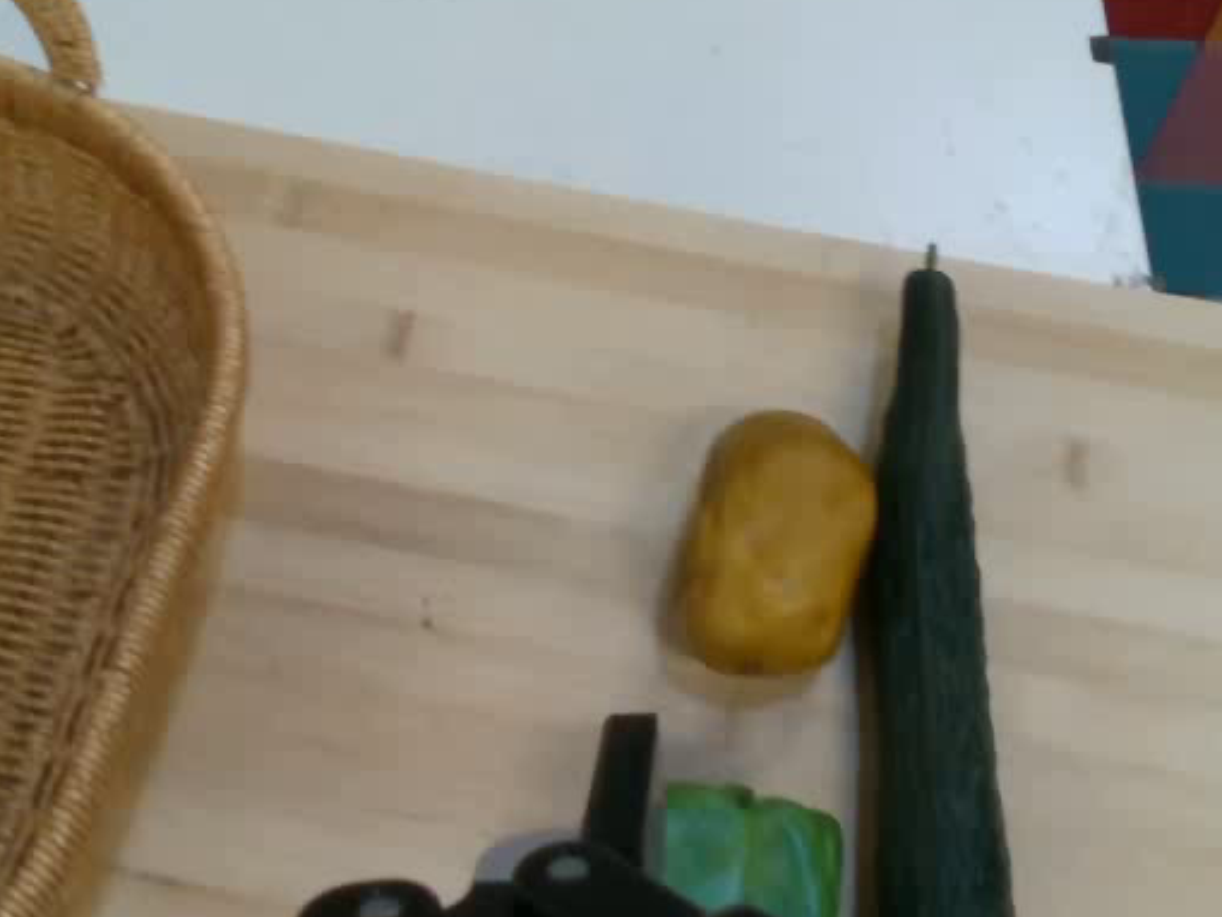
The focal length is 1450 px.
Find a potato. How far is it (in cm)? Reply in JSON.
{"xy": [771, 546], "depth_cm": 43.7}
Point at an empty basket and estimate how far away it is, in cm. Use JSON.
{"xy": [56, 526], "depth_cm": 47.1}
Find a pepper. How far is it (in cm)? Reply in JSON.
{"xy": [757, 855], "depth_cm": 37.7}
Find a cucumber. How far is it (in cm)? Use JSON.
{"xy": [937, 646], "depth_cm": 43.9}
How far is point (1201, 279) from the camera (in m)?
1.201
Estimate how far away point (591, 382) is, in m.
0.514
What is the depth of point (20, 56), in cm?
57.3
